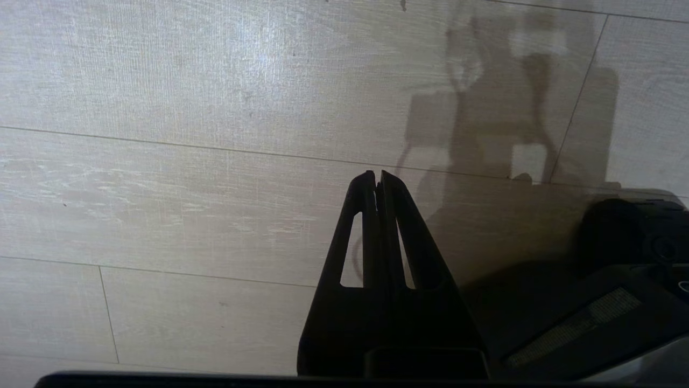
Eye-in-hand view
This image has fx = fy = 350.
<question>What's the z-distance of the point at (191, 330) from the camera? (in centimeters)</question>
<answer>55.8</answer>
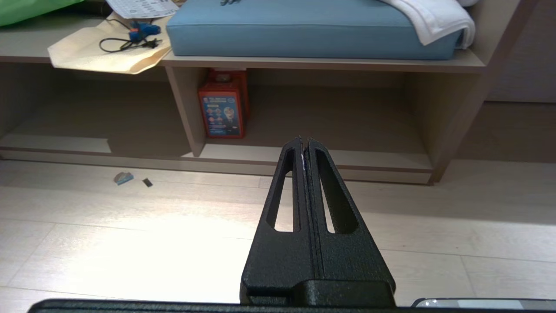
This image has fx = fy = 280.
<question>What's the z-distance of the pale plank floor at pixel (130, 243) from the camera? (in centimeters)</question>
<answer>82.2</answer>
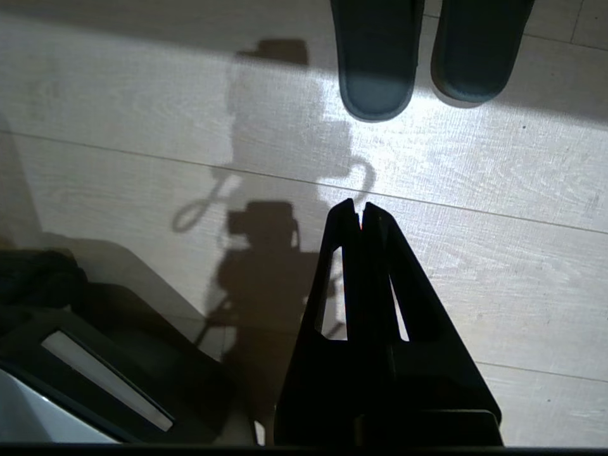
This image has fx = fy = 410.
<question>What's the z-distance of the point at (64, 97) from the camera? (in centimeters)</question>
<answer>46.3</answer>
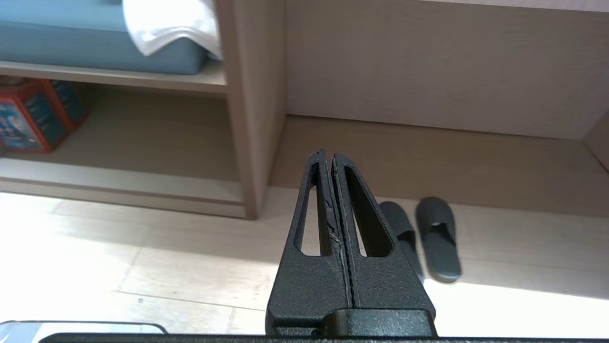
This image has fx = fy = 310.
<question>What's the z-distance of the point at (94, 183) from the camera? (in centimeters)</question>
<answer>86.5</answer>
